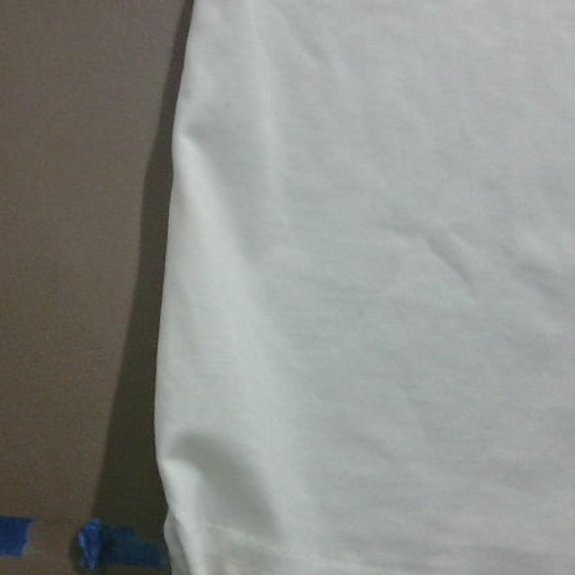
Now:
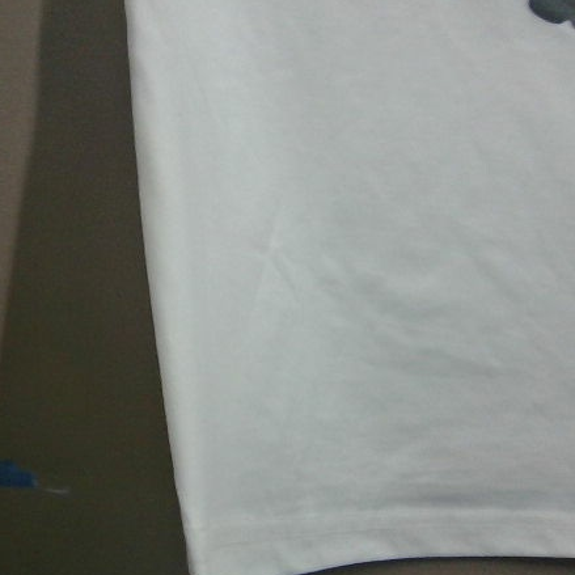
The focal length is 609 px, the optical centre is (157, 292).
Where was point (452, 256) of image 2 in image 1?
out of view
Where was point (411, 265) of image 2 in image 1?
out of view
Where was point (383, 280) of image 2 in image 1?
out of view
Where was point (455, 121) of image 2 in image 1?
out of view
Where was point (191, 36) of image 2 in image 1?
out of view
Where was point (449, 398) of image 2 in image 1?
out of view
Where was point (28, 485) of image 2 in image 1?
[154, 563]
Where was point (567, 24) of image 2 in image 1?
out of view
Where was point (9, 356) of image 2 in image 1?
[130, 382]
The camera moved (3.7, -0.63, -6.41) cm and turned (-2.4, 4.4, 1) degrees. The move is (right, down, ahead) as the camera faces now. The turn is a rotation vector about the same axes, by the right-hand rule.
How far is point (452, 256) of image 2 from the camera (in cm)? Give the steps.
In image 1: out of view, so can't triangulate
Depth by eye ~ 28.2 cm
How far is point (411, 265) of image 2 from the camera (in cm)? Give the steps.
In image 1: out of view, so can't triangulate
Depth by eye ~ 27.7 cm
